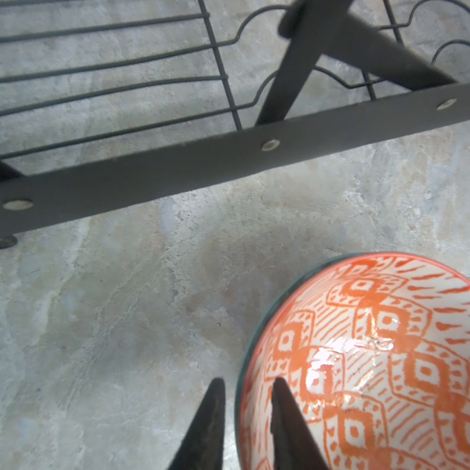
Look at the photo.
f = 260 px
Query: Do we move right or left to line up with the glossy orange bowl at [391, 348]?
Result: right
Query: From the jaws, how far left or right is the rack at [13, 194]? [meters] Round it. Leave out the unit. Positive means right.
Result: -0.07
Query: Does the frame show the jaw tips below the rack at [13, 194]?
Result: yes
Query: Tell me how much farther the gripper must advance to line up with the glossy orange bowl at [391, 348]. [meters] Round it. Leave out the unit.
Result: 0.04
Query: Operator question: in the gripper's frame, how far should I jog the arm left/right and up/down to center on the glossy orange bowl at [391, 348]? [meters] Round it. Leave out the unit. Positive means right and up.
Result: 0.08, -0.03
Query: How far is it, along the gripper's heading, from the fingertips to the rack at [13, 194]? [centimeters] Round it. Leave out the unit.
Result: 2
